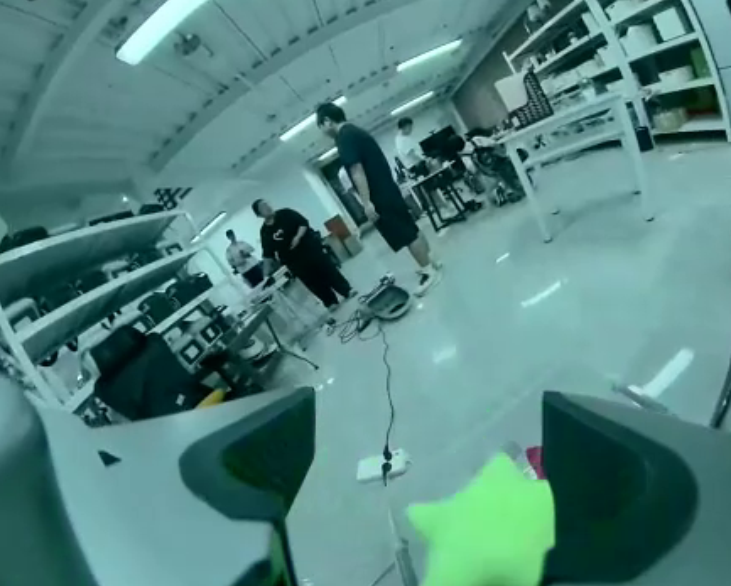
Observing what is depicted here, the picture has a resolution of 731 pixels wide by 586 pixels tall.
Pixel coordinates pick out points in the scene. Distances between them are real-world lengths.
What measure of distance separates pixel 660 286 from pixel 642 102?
99.18 inches

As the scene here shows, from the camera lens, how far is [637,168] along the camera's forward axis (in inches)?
30.07

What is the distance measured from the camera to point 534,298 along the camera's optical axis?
113.6 centimetres

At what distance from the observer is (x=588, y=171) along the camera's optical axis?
1874mm

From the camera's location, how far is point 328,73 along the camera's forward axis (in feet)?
9.906

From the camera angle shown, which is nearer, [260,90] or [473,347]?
[473,347]

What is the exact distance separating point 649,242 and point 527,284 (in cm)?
73.8

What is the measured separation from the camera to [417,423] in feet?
3.366

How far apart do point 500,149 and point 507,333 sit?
91.67 inches

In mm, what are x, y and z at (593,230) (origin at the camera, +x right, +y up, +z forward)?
(1447, 385, 1174)

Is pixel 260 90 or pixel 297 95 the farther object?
pixel 297 95

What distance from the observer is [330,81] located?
10.777 feet

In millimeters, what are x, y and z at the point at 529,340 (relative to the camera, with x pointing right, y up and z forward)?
(710, -228, 963)

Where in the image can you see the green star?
(485, 536)

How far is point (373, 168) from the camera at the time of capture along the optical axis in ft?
5.620

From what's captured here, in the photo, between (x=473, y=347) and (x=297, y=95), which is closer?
(x=473, y=347)

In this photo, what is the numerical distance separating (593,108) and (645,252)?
822mm

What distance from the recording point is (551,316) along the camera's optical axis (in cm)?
96.7
